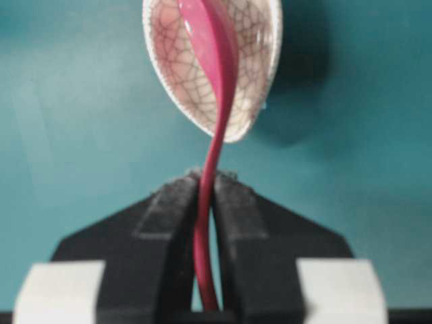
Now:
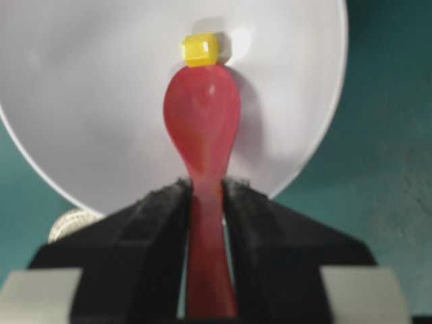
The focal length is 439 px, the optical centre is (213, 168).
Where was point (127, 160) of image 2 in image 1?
out of view
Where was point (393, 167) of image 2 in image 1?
out of view
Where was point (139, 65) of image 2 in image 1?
out of view
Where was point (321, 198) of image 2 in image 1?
out of view
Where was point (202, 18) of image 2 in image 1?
out of view
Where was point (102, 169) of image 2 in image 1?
out of view
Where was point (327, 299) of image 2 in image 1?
on the gripper
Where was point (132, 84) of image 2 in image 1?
out of view
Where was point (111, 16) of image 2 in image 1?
out of view
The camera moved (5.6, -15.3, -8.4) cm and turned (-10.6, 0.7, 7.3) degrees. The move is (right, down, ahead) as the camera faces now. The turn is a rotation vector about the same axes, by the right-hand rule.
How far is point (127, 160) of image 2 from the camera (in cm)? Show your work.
Match in image 1: out of view, so can't triangulate
Estimated depth ≈ 22.0 cm
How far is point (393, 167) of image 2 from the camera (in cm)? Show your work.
Match in image 1: out of view, so can't triangulate
Estimated depth ≈ 23.3 cm
